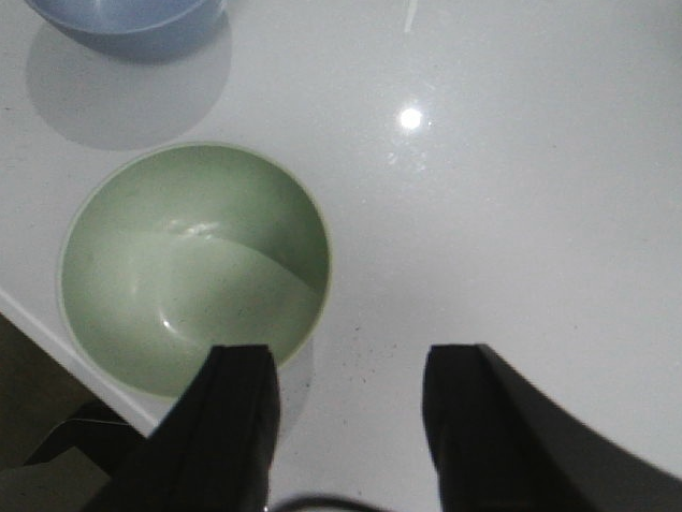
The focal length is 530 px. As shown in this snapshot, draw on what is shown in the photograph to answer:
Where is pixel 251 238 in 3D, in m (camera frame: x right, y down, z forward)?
(-0.052, -0.010, 0.309)

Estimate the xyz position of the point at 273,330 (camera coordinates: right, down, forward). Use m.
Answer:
(-0.038, 0.041, 0.296)

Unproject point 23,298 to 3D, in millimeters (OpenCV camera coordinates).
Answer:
(-186, 25, 312)

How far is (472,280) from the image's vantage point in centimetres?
32.3

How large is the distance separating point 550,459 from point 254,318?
0.785 ft

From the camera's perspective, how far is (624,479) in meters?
0.071

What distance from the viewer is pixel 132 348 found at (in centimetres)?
27.6

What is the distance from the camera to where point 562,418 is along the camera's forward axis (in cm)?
8.5

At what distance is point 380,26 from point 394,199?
12.9 cm

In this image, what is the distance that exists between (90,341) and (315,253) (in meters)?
0.116

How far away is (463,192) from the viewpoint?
1.108 ft

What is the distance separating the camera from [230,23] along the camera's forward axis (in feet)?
1.197

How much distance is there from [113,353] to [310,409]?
0.358 feet

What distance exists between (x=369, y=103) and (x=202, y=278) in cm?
15.9

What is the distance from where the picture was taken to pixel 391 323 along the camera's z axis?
0.314 metres

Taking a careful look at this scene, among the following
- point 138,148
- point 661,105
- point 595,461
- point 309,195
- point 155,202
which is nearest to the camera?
point 595,461

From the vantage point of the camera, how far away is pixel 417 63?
1.187 ft

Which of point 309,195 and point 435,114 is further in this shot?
point 435,114

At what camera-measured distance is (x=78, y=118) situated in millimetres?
343

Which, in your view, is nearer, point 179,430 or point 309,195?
point 179,430

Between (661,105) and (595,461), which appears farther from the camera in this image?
(661,105)

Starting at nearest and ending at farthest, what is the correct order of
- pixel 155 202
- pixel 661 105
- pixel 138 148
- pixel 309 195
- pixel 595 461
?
pixel 595 461, pixel 309 195, pixel 155 202, pixel 138 148, pixel 661 105

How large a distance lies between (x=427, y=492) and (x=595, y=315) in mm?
142
